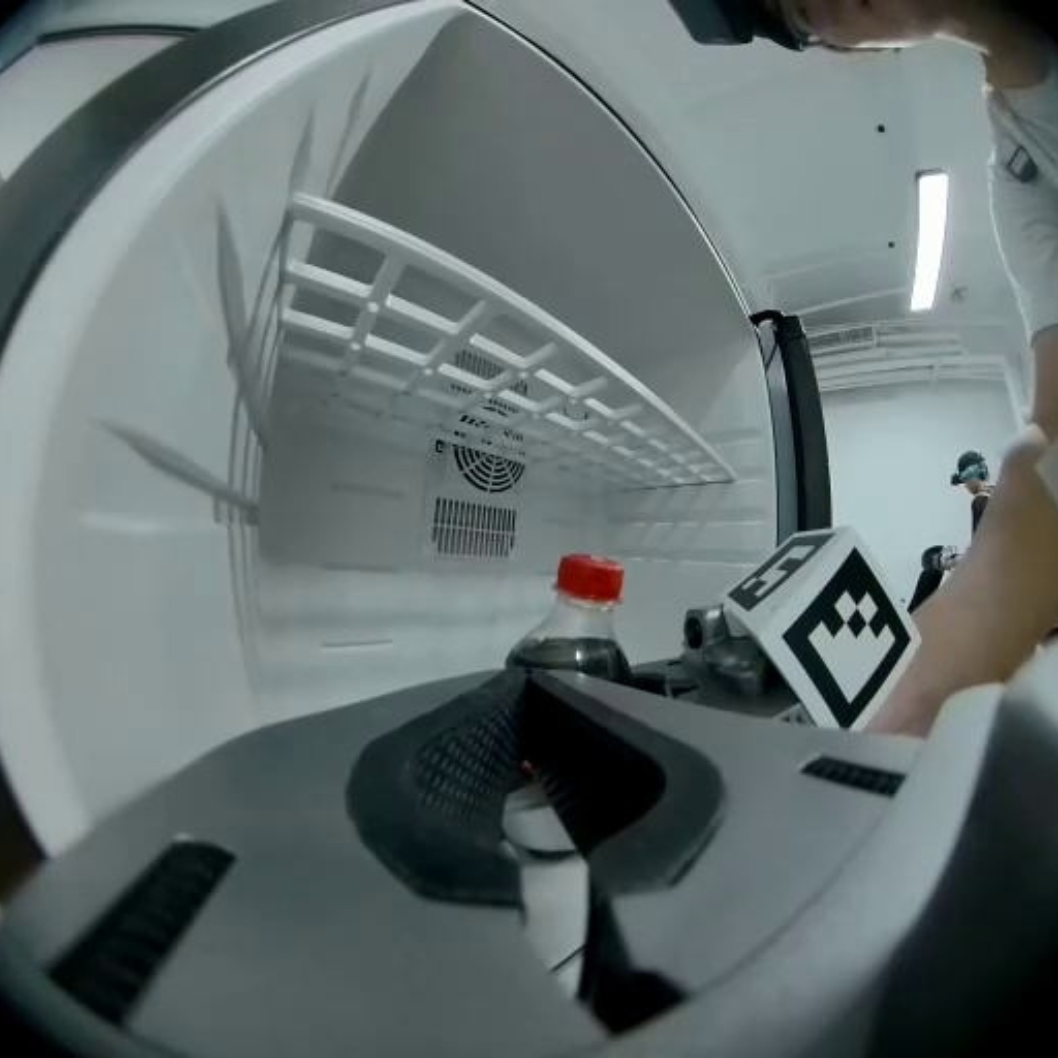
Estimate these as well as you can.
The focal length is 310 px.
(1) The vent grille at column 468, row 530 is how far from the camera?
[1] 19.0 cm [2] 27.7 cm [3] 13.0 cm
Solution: 2
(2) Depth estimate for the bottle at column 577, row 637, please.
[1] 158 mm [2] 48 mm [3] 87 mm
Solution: 1
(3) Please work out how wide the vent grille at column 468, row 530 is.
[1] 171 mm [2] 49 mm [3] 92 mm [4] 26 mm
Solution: 2
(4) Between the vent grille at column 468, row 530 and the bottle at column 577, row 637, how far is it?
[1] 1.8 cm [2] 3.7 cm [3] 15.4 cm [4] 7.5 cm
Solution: 3
